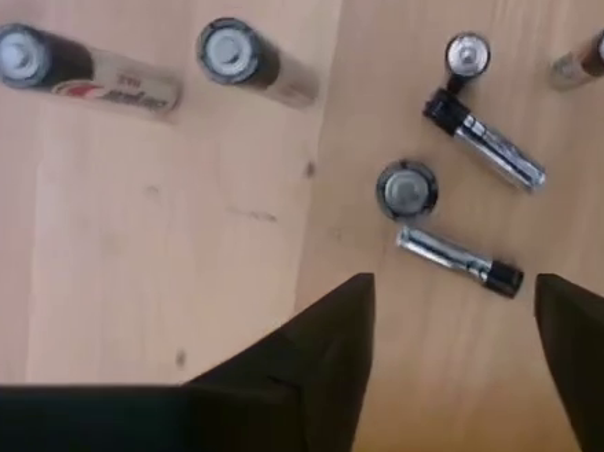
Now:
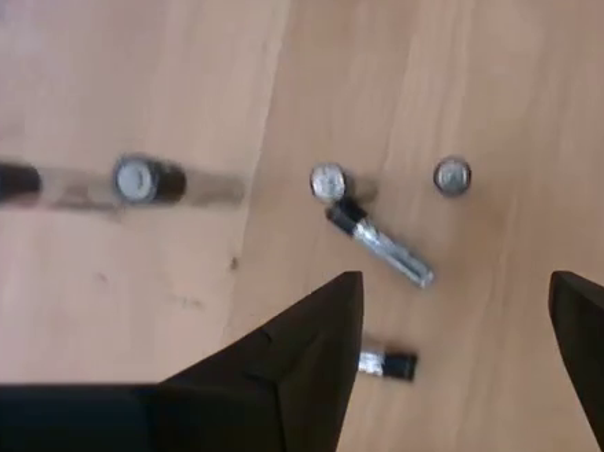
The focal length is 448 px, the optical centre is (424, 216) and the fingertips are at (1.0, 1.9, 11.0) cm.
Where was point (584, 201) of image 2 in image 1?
out of view
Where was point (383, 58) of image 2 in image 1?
out of view
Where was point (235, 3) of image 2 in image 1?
out of view
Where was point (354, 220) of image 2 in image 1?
[457, 116]
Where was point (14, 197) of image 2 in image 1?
[64, 79]
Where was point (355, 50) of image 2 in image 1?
out of view
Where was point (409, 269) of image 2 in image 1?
[519, 172]
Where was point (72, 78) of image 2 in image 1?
out of view
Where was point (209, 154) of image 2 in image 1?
[282, 31]
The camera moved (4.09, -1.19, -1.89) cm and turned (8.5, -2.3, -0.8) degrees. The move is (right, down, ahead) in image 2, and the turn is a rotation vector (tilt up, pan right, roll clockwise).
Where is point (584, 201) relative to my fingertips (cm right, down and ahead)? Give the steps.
Match in image 1: out of view, so can't triangulate
Depth ≈ 16.2 cm
Right of the camera = (x − centre x) × depth / focal length = (584 − 424) × 16.2 / 448 = 5.8 cm
Down from the camera = (y − centre y) × depth / focal length = (201 − 216) × 16.2 / 448 = -0.5 cm
Offset = (right, down, depth) − fingertips = (5.8, -0.5, 16.2) − (1.0, 1.9, 11.0) = (4.8, -2.4, 5.2) cm
Between the fingers? no
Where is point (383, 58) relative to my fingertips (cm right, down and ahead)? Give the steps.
Match in image 1: out of view, so can't triangulate
Depth ≈ 16.5 cm
Right of the camera = (x − centre x) × depth / focal length = (383 − 424) × 16.5 / 448 = -1.5 cm
Down from the camera = (y − centre y) × depth / focal length = (58 − 216) × 16.5 / 448 = -5.8 cm
Offset = (right, down, depth) − fingertips = (-1.5, -5.8, 16.5) − (1.0, 1.9, 11.0) = (-2.5, -7.7, 5.5) cm
Between the fingers? no
